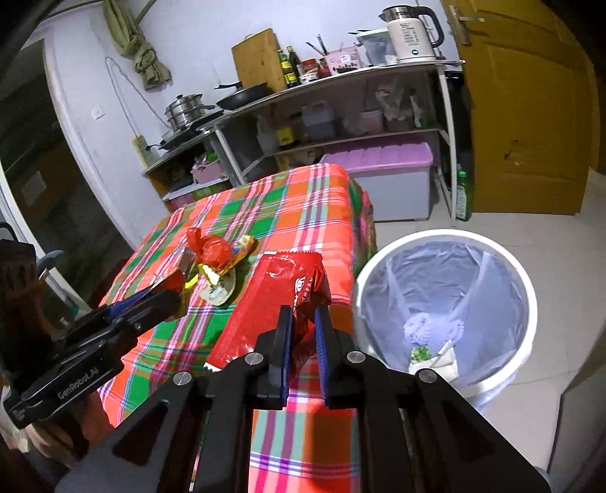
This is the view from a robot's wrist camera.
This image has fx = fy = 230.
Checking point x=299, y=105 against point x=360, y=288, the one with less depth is point x=360, y=288.
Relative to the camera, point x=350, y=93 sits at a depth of 1.02 m.
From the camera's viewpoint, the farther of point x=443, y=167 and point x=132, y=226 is point x=132, y=226.
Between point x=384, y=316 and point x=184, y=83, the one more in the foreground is point x=384, y=316.
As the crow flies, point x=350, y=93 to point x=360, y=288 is 1.19 m.
